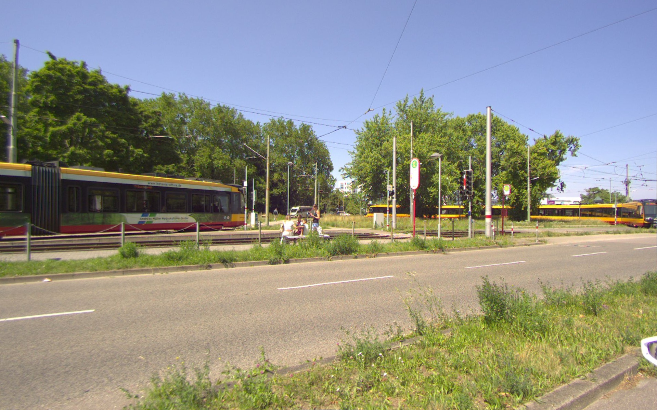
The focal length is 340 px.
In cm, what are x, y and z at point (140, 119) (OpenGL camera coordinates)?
(-2154, 951, -3801)

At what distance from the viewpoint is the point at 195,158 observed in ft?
202

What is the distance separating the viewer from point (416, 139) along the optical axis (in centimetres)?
5140

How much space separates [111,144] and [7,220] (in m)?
26.6

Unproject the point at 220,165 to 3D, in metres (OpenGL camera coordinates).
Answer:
(-20.73, 7.63, -63.51)

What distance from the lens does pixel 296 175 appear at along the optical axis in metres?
78.9

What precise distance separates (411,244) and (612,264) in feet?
20.8

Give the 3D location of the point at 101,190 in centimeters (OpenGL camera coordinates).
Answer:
(-1287, 94, -1887)

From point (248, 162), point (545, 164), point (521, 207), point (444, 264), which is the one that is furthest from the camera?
point (248, 162)

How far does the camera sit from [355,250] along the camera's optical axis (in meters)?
12.2

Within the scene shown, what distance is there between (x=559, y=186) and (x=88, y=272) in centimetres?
6135

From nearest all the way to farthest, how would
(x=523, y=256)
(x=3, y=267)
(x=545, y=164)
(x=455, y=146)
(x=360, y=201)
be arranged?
(x=3, y=267) < (x=523, y=256) < (x=545, y=164) < (x=455, y=146) < (x=360, y=201)

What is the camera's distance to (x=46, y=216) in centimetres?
1544

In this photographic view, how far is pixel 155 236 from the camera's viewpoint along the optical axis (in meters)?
16.8

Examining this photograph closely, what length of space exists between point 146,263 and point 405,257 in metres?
7.98

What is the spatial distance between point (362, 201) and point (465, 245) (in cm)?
4672

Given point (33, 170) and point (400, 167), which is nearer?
point (33, 170)

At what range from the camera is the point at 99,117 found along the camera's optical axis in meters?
34.2

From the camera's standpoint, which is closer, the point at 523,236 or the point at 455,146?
the point at 523,236

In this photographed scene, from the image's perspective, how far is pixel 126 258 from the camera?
8823mm

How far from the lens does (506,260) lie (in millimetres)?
10904

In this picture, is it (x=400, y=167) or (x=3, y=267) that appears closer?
(x=3, y=267)

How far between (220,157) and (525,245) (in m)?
57.7
